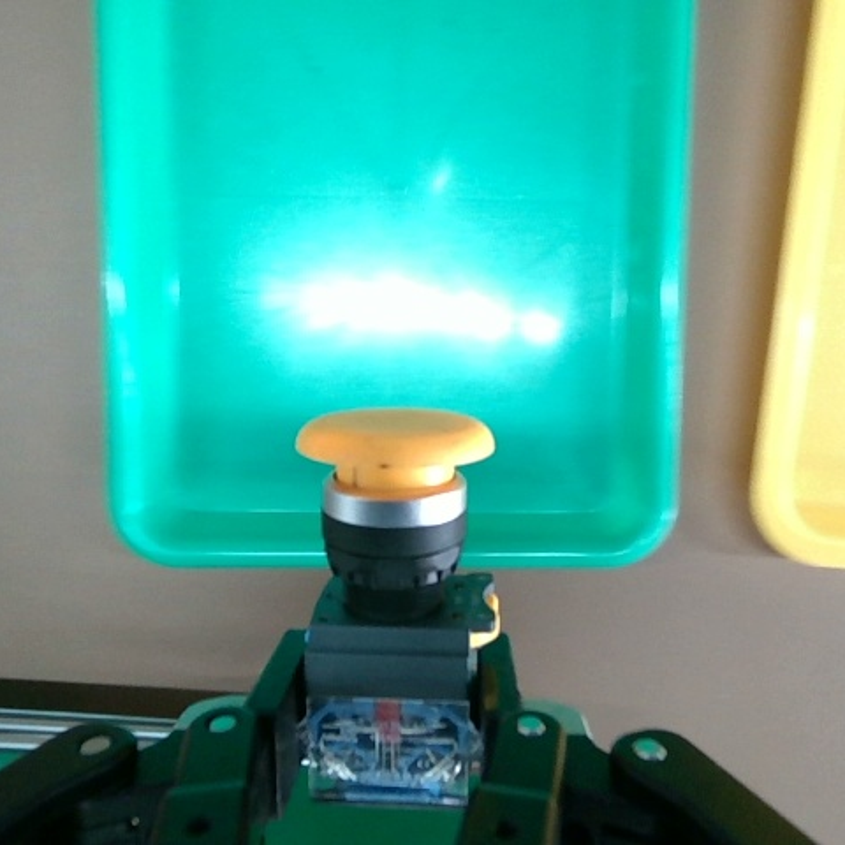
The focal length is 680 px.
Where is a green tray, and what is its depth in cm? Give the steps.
Pixel: (375, 201)
Edge pixels: (104, 283), (682, 283)
Apparent size = 682 - 104 = 578 px
True size ≈ 25.2 cm
Depth = focal length · true size / apparent size = 680 · 25.2 / 578 = 29.6 cm
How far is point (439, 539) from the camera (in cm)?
13.6
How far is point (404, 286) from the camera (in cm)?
31.9
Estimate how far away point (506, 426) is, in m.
0.326
